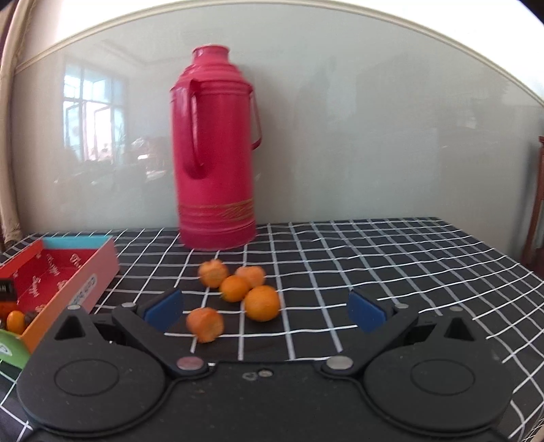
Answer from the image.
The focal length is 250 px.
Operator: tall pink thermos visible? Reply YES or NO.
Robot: YES
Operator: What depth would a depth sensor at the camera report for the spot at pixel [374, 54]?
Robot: 45 centimeters
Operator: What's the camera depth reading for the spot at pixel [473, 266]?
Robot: 32 centimeters
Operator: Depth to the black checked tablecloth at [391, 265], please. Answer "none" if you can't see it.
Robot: 35 centimeters
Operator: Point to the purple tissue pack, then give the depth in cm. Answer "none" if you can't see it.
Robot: none
